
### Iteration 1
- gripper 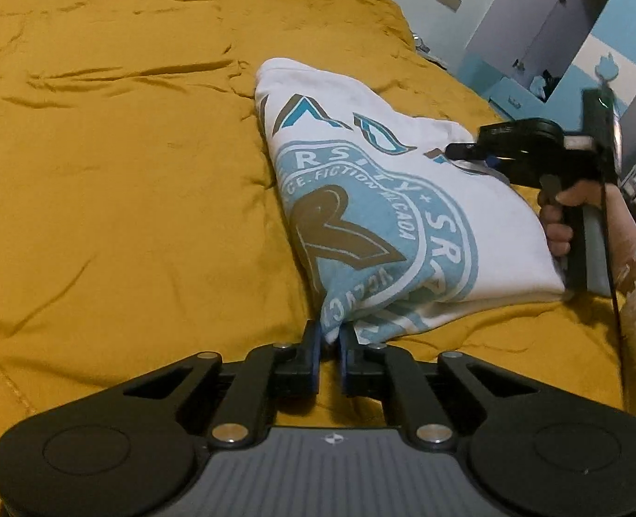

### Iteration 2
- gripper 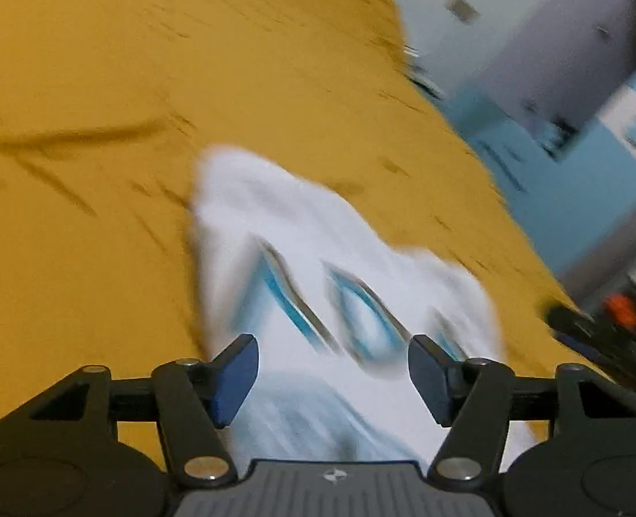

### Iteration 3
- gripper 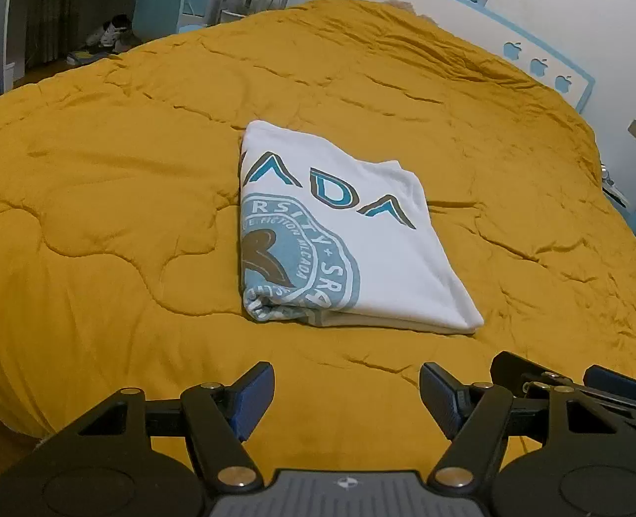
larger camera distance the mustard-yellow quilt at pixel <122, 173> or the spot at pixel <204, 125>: the spot at pixel <204, 125>
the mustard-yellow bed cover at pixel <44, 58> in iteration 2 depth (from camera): 296 mm
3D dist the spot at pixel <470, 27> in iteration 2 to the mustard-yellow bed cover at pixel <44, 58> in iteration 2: 2157 mm
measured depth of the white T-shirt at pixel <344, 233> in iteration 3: 377 mm
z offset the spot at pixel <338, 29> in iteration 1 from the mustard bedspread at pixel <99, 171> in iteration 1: 697 mm
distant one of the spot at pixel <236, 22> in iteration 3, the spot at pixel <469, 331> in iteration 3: the spot at pixel <236, 22> in iteration 3
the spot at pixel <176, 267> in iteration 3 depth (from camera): 283 mm
